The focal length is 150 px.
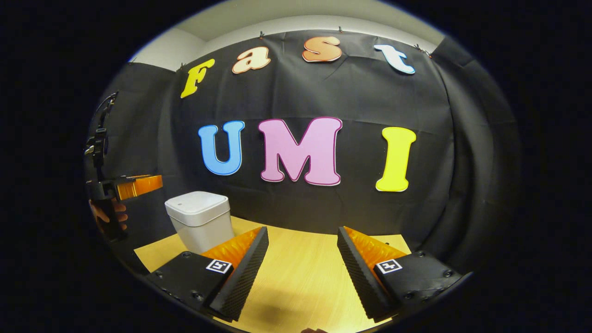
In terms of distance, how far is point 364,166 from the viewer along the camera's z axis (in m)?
0.541

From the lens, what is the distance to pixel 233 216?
0.829 meters

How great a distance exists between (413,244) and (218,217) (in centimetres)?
98.9

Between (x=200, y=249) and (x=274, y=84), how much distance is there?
79.9 centimetres

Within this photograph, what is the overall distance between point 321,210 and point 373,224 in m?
0.271

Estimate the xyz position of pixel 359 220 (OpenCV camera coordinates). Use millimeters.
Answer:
(279, 255, 610)

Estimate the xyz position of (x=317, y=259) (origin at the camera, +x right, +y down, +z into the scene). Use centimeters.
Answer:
(7.5, 40.8, 50.5)

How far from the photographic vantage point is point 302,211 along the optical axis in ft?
2.206

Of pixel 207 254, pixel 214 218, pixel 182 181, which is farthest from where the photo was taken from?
pixel 182 181

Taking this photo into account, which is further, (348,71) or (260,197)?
(260,197)

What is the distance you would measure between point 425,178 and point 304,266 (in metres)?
0.664

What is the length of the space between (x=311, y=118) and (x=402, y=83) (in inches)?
18.66

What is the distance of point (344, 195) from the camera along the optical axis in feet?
1.952

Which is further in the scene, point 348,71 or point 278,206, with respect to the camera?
point 278,206

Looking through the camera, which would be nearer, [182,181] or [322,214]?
[322,214]

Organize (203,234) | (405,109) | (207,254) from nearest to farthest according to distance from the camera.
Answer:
(207,254) → (203,234) → (405,109)

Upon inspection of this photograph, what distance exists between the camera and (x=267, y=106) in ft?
1.921

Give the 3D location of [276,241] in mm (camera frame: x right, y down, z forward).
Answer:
(-110, 382, 633)

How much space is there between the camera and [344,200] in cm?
60.1

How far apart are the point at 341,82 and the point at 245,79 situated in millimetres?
471

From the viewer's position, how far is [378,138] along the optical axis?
19.73 inches

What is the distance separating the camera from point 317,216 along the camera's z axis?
66.1 centimetres

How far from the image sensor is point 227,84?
1.985 feet
